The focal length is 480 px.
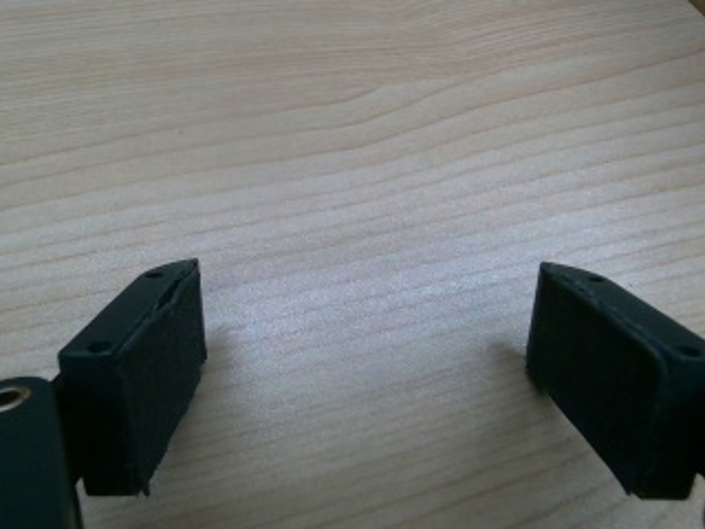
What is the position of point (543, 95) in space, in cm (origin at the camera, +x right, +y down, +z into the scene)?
(5.9, -5.3, 15.3)

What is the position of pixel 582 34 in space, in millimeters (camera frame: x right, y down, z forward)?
(79, -79, 168)

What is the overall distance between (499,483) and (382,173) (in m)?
0.081

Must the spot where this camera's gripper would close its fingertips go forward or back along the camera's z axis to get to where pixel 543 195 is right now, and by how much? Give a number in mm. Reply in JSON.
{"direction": "forward", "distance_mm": 20}

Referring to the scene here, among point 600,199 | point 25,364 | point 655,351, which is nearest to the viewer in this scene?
point 655,351

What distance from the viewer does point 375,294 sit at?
0.382 ft

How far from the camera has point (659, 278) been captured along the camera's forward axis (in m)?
0.122

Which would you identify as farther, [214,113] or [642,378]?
[214,113]

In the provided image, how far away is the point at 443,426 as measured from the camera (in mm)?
102

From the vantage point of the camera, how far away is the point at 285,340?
10.9cm

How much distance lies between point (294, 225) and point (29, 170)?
0.077m

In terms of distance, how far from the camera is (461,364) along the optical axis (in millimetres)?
109

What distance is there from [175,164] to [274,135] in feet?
0.097

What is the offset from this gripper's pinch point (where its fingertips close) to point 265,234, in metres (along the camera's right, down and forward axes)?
(-0.025, -0.015, 0.008)

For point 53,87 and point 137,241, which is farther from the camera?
point 53,87

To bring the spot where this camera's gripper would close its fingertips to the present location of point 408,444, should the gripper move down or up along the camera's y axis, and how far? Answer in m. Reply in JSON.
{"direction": "down", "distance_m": 0.030}

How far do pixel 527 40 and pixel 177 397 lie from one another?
6.23 inches

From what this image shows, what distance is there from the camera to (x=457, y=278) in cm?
12.0

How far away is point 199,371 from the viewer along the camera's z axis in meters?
0.100

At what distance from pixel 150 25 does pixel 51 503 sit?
161 mm

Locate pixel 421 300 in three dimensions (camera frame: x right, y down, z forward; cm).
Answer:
(1.6, 0.9, 11.6)

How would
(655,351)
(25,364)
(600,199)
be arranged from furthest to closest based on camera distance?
(600,199)
(25,364)
(655,351)

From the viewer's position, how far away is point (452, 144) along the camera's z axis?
0.462 feet

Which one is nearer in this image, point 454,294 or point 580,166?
point 454,294

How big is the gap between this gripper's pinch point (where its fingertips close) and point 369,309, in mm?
4

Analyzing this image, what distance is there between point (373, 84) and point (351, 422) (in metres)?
0.103

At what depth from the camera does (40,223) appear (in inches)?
4.71
